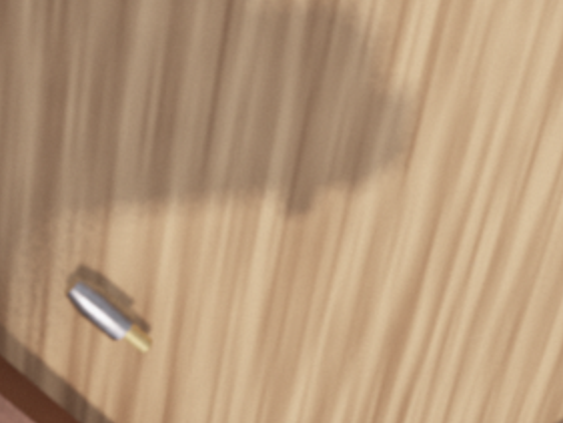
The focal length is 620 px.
the plug at [105, 313] depth - 6.9 in
point [307, 9] depth from viewpoint - 7.3 in
farther one between point [449, 45] and point [521, 419] - Point [521, 419]
farther one between point [453, 237] and point [249, 19] - Point [453, 237]
